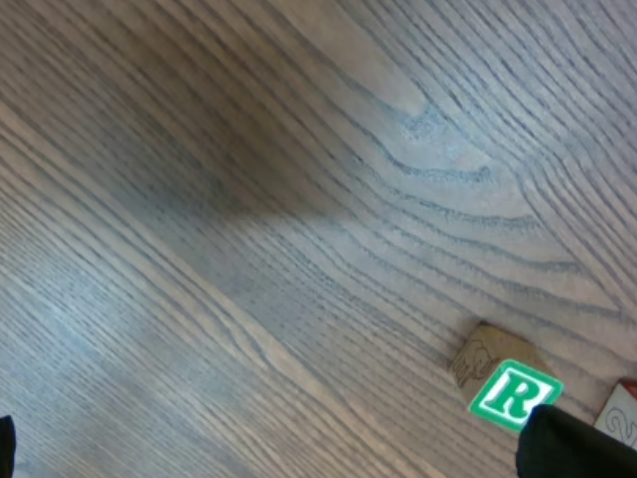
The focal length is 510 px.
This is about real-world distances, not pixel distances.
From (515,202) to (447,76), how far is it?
6.1 cm

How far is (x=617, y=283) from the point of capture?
0.245 meters

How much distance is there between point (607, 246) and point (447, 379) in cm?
9.2

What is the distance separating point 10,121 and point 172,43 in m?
0.079

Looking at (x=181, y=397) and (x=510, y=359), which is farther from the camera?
(x=181, y=397)

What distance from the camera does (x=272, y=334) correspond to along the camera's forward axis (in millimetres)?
246

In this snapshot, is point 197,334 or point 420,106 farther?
point 197,334

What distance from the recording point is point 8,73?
0.199m

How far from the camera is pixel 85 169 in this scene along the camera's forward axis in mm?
214

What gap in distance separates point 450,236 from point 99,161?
0.515 feet

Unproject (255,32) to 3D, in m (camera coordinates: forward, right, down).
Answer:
(0.200, -0.025, -0.081)

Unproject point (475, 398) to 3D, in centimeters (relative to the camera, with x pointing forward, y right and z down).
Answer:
(22.6, 6.6, 6.8)

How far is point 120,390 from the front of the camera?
25.4cm

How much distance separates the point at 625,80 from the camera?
0.707 ft

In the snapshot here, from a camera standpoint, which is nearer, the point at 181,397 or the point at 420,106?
the point at 420,106

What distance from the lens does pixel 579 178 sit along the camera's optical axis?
0.747ft

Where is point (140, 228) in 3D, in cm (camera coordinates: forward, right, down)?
(22.5, -8.1, -0.5)

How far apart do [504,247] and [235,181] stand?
12.1 cm

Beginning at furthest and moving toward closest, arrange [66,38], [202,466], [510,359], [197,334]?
[202,466]
[197,334]
[510,359]
[66,38]

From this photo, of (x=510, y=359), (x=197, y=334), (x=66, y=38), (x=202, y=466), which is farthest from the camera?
(x=202, y=466)

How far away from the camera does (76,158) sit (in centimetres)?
21.2

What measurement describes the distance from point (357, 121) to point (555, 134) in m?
0.079

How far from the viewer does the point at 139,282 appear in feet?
0.765
